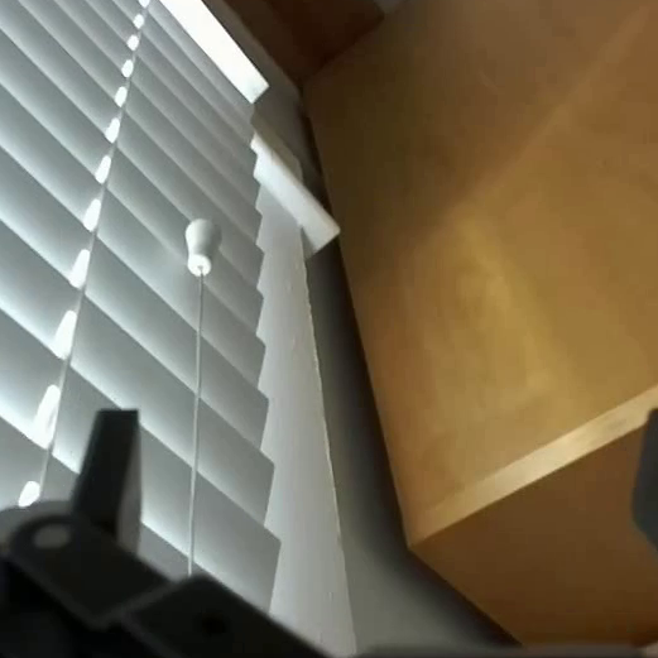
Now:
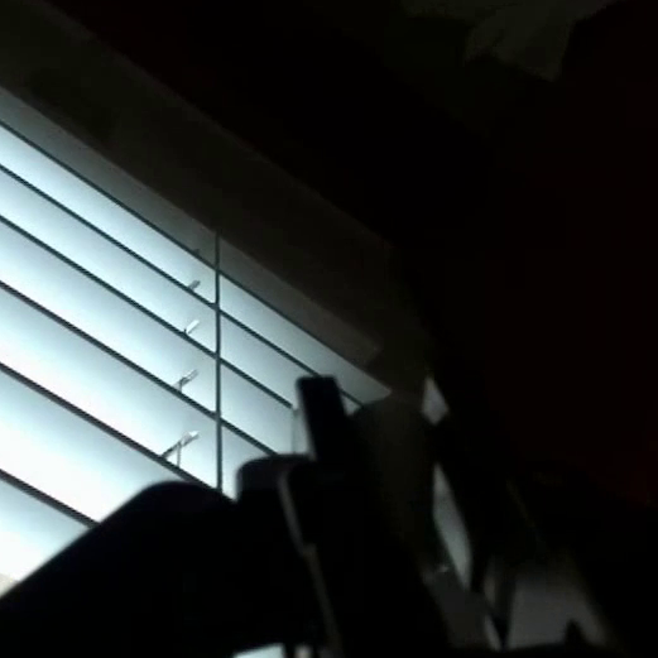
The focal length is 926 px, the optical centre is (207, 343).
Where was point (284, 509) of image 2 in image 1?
on the gripper
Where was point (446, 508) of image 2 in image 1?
on the gripper
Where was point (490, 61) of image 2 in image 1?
out of view
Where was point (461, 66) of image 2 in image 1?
out of view
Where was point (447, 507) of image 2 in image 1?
on the gripper
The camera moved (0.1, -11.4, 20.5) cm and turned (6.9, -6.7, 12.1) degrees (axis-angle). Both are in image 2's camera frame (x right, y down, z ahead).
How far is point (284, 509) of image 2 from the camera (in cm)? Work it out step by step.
Same point in image 1: it moves with the camera, so can't triangulate
Depth by eye ≈ 12.3 cm
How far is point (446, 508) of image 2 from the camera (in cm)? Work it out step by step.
Same point in image 1: it moves with the camera, so can't triangulate
Depth by eye ≈ 15.3 cm
